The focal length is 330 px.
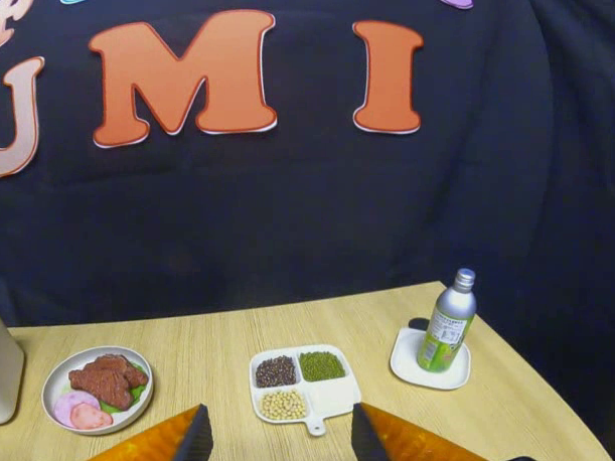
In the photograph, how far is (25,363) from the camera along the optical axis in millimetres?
411

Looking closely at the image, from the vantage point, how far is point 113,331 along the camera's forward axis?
0.54 m

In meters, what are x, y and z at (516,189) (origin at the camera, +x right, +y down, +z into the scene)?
(0.555, -0.145, 0.745)

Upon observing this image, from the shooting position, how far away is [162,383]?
423mm

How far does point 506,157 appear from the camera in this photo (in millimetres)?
705

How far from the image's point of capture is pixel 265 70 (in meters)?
0.54

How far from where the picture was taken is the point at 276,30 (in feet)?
1.67

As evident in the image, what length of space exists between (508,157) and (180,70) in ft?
2.50

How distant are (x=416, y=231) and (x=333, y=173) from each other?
0.827ft

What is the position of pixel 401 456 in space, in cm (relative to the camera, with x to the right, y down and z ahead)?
(3.3, 8.1, 7.8)

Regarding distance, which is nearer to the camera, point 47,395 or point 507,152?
point 47,395

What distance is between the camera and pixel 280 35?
20.30 inches

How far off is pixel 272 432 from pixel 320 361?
15.4 centimetres

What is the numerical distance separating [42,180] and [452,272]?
1.02 metres

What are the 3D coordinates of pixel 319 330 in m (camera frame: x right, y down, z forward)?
(0.024, 0.206, 0.569)

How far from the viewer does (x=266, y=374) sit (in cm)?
44.2

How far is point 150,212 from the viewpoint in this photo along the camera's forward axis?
1.965 feet

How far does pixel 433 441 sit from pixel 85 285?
30.80 inches

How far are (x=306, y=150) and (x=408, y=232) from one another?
0.31 m

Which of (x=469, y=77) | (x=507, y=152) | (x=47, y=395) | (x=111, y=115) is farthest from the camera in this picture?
(x=507, y=152)

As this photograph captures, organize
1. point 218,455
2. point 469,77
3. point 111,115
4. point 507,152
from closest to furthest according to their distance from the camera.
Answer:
point 218,455 < point 111,115 < point 469,77 < point 507,152

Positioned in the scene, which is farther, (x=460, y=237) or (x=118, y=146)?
(x=460, y=237)

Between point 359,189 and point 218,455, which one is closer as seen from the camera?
point 218,455
